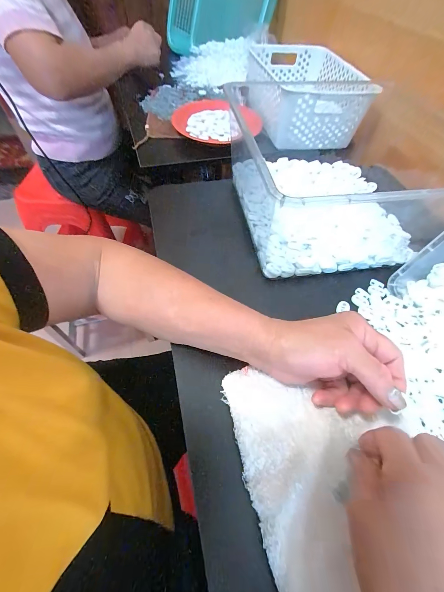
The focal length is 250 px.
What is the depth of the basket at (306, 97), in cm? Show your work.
Opposite edges: (248, 90), (381, 90)
True size: about 31.6 cm
Size in pixels = 381 - 248 = 133 px
Distance = focal length * true size / size in pixels = 250 * 31.6 / 133 = 59.4 cm
